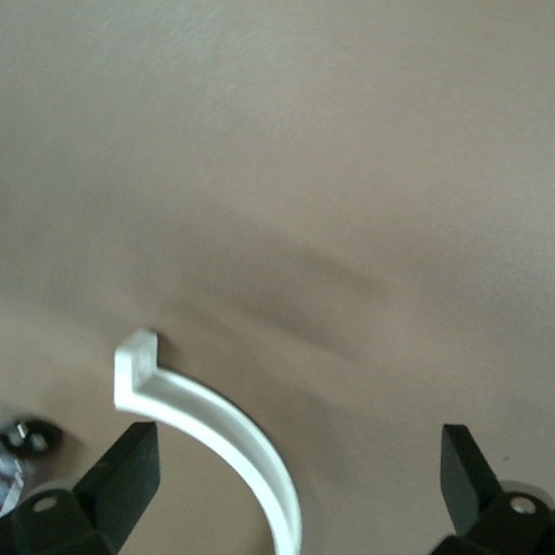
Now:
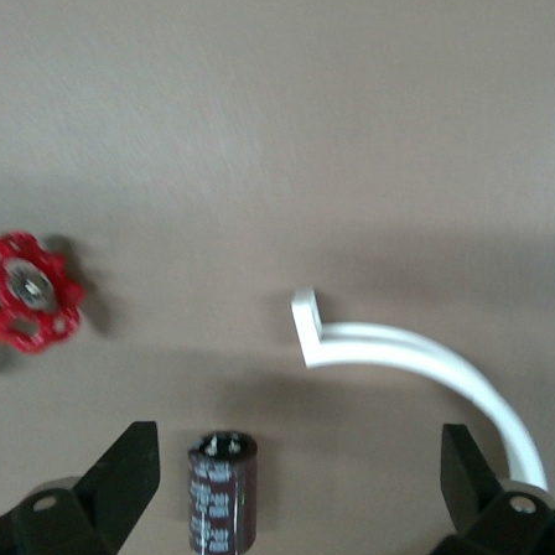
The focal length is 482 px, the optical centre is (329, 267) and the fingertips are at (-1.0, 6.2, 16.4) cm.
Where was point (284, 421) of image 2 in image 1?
[95, 430]
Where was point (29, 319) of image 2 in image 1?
out of view
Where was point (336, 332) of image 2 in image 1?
[163, 381]
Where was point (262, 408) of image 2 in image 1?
[79, 411]
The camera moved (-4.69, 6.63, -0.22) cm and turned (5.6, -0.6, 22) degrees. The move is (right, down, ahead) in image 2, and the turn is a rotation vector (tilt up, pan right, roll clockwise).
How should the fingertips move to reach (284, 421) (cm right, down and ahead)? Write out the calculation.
Match in image 1: (95, 430)
Lens distortion: small
Without the rotation = (95, 430) rotated by (-5.6, 0.6, -22) degrees = (181, 562)
Parallax in y = 562 - 421 = 141 px
Pixels from centre = 562 - 267 = 295 px
Depth = (focal length * move down - pixels from centre * move ahead) / parallax = (482 * 6.63 - 295 * (-0.22)) / 141 = (3195.66 - (-64.9)) / 141 = 3260.56 / 141 = 23.1 cm
Right of the camera = (x - centre x) * depth / focal length = (284 - 329) * 23.1 / 482 = -2.2 cm
Down from the camera = (y - centre y) * depth / focal length = (421 - 267) * 23.1 / 482 = 7.4 cm
Offset = (right, down, depth) - fingertips = (-2.2, 7.4, 23.1) - (-1.0, 6.2, 16.4) = (-1.2, 1.2, 6.7) cm
Is that point where the fingertips would close? no
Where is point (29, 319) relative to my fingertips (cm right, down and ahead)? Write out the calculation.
Match in image 1: out of view, so can't triangulate
Depth ~ 18.1 cm
Right of the camera = (x - centre x) * depth / focal length = (29 - 329) * 18.1 / 482 = -11.3 cm
Down from the camera = (y - centre y) * depth / focal length = (319 - 267) * 18.1 / 482 = 2.0 cm
Offset = (right, down, depth) - fingertips = (-11.3, 2.0, 18.1) - (-1.0, 6.2, 16.4) = (-10.3, -4.2, 1.7) cm
Is that point where the fingertips would close? no
